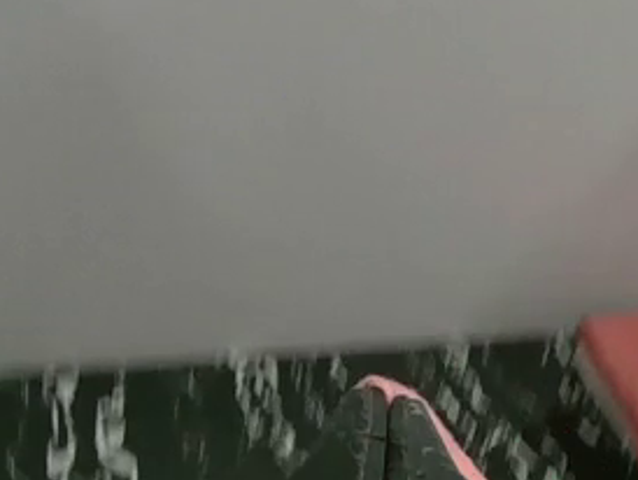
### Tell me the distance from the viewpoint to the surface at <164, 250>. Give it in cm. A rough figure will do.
73 cm

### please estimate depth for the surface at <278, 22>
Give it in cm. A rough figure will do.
62 cm

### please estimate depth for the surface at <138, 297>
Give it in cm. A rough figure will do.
75 cm

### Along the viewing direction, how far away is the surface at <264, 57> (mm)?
636 mm

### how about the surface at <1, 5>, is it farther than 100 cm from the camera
no

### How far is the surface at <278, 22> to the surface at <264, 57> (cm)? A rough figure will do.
3 cm

